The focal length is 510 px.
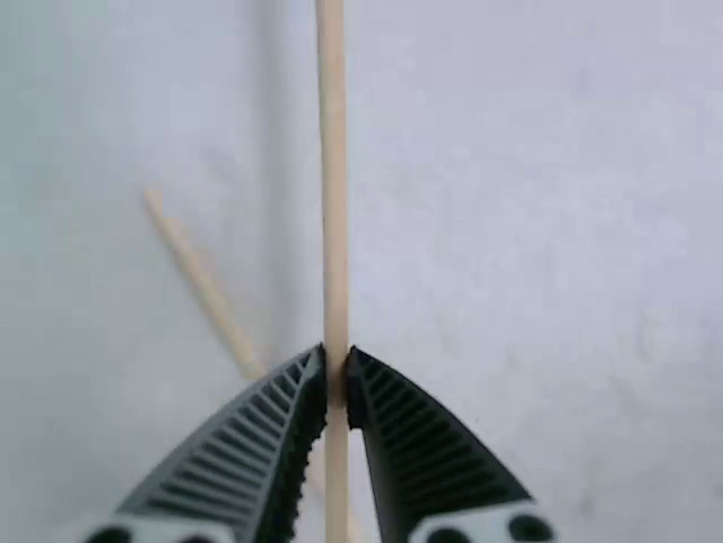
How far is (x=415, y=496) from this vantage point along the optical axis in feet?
0.292

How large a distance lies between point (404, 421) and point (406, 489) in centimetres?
1.7

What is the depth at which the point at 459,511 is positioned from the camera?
0.085 meters

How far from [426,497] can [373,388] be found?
0.033m

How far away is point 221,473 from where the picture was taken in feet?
0.300

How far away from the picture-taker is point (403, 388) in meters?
0.116

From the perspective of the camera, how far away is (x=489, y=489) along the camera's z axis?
89mm

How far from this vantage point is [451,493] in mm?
89

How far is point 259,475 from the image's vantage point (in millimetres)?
91

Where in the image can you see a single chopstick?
[329, 169]

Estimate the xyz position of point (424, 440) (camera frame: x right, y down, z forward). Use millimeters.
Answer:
(14, 34, 101)

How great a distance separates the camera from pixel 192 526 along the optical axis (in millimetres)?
79

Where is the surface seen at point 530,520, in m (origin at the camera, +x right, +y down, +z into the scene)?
(0.028, 0.040, 0.081)
